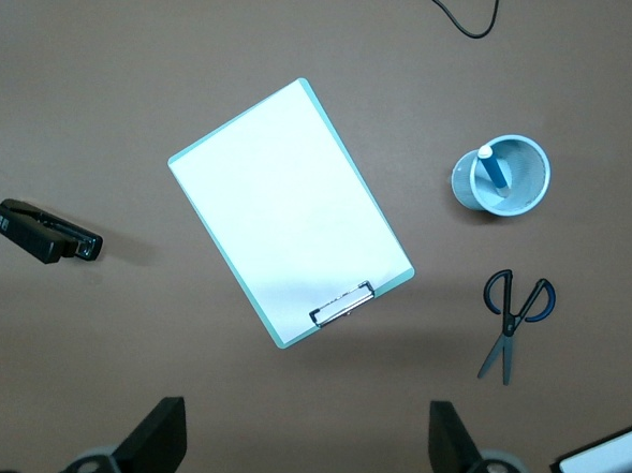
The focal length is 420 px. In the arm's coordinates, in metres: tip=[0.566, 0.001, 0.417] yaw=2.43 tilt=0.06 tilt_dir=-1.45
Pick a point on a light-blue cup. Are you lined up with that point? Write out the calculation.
Light-blue cup: at (523, 161)
Spot straight below the gripper: (340, 279)
Offset right in the picture ≈ 0.225 m
Offset up in the picture ≈ 0.149 m
Picture right, in the arm's axes = (cos(yaw), sin(yaw)) = (cos(2.43), sin(2.43)) = (-0.757, 0.653)
Picture up, in the arm's axes = (-sin(yaw), cos(yaw)) = (-0.653, -0.757)
Move = offset right × picture right + offset up × picture up = 0.225 × (-0.757, 0.653) + 0.149 × (-0.653, -0.757) = (-0.268, 0.034) m
Goal = tip + move = (0.566, 0.001) + (-0.268, 0.034) = (0.298, 0.035) m
Length of the move = √((-0.268)² + 0.034²) = 0.270 m
Lined up (within 0.02 m)? 0.270 ≥ 0.02, so no
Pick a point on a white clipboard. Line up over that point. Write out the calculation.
White clipboard: at (273, 182)
Spot straight below the gripper: (340, 279)
Offset right in the picture ≈ -0.091 m
Offset up in the picture ≈ 0.134 m
Picture right, in the arm's axes = (cos(yaw), sin(yaw)) = (cos(2.43), sin(2.43)) = (-0.757, 0.653)
Picture up, in the arm's axes = (-sin(yaw), cos(yaw)) = (-0.653, -0.757)
Move = offset right × picture right + offset up × picture up = -0.091 × (-0.757, 0.653) + 0.134 × (-0.653, -0.757) = (-0.019, -0.161) m
Goal = tip + move = (0.566, 0.001) + (-0.019, -0.161) = (0.547, -0.160) m
Length of the move = √((-0.019)² + (-0.161)²) = 0.162 m
Lined up before the move (within 0.02 m)? 0.162 ≥ 0.02, so no
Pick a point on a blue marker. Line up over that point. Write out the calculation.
Blue marker: at (487, 158)
Spot straight below the gripper: (340, 279)
Offset right in the picture ≈ 0.167 m
Offset up in the picture ≈ 0.146 m
Picture right, in the arm's axes = (cos(yaw), sin(yaw)) = (cos(2.43), sin(2.43)) = (-0.757, 0.653)
Picture up, in the arm's axes = (-sin(yaw), cos(yaw)) = (-0.653, -0.757)
Move = offset right × picture right + offset up × picture up = 0.167 × (-0.757, 0.653) + 0.146 × (-0.653, -0.757) = (-0.222, -0.001) m
Goal = tip + move = (0.566, 0.001) + (-0.222, -0.001) = (0.344, 0.000) m
Length of the move = √((-0.222)² + (-0.001)²) = 0.222 m
Lined up before the move (within 0.02 m)? 0.222 ≥ 0.02, so no
